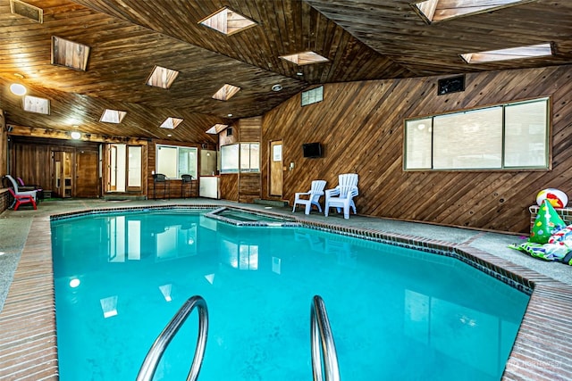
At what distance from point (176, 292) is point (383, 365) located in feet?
6.43

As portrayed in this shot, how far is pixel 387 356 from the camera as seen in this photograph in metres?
1.95

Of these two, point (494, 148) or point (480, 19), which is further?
point (494, 148)

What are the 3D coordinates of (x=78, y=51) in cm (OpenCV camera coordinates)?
(-421, -283, 612)

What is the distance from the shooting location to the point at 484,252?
11.9ft

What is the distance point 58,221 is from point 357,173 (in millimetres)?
6708

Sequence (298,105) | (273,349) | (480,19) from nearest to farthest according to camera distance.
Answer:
(273,349)
(480,19)
(298,105)

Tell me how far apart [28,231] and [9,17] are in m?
3.19

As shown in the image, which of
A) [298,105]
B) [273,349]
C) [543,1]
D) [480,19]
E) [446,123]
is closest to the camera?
[273,349]

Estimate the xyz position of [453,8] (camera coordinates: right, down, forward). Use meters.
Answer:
(2.04, -2.22, 3.68)

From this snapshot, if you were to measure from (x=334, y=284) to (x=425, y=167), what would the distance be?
4.01 meters

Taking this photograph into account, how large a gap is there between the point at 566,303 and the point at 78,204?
10.8 m

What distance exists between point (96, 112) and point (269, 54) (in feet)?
20.8

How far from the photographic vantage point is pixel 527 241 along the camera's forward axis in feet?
12.9

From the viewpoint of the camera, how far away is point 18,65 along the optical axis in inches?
241

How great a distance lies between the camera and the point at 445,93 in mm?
5754

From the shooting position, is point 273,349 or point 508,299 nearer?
point 273,349

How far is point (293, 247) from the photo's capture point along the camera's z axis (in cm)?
470

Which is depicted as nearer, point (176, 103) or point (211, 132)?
point (176, 103)

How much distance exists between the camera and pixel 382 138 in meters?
6.72

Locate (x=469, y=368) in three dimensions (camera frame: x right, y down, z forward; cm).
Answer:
(110, 107, 180)

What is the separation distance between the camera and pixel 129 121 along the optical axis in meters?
10.1

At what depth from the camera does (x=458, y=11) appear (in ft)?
11.9
